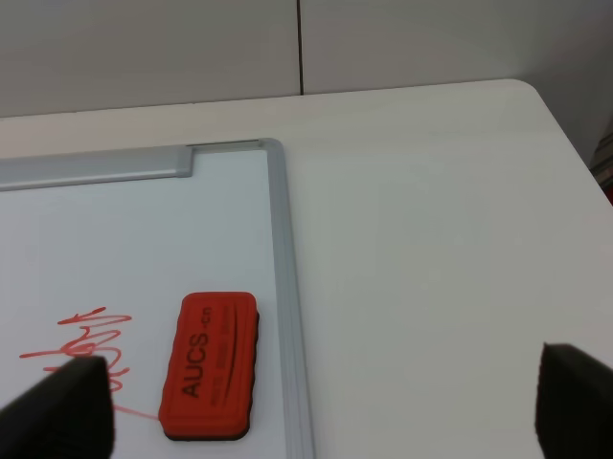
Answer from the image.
**What's the camera depth reading for pixel (42,89)?**
About 62.3 cm

**How far off is pixel (577,134) from whoever took this picture?**
About 75.2 cm

**what depth is pixel (26,148) at**
About 60.1 cm

**how far away is pixel (363,67) from the camera in this shot**
About 64.4 cm

**What is the distance between the camera and pixel (406,173)?**
About 56.1 cm

**Work out how far pixel (56,209) is from the camera's viewpoint.**
About 53.2 cm

**Depth estimate for pixel (367,161), please.**
About 57.6 cm

